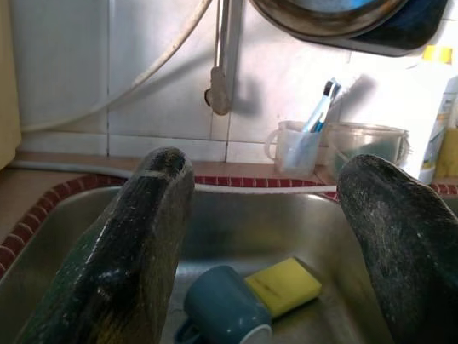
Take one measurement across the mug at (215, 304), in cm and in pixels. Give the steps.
Actual span ≈ 9.9 cm
Edge pixels: (184, 304), (263, 304)
Apparent span = 263 - 184 = 79 px
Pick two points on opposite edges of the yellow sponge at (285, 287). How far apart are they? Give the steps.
Actual span ≈ 6.9 cm
Edge pixels: (274, 265), (295, 306)
Apparent span = sqrt((295 - 274)^2 + (306 - 265)^2) = 46 px
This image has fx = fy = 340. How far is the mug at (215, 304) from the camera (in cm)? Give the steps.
Depth = focal length * actual span / apparent span = 340 * 9.9 / 79 = 42.6 cm
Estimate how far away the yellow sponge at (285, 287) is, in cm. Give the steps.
Depth = focal length * actual span / apparent span = 340 * 6.9 / 46 = 51.0 cm
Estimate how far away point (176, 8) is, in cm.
49.6
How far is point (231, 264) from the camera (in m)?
0.525
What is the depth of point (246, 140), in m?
0.576
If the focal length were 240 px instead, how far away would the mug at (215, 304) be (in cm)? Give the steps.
Depth = focal length * actual span / apparent span = 240 * 9.9 / 79 = 30.1 cm
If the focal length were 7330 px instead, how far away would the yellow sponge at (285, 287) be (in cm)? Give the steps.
Depth = focal length * actual span / apparent span = 7330 * 6.9 / 46 = 1099.5 cm
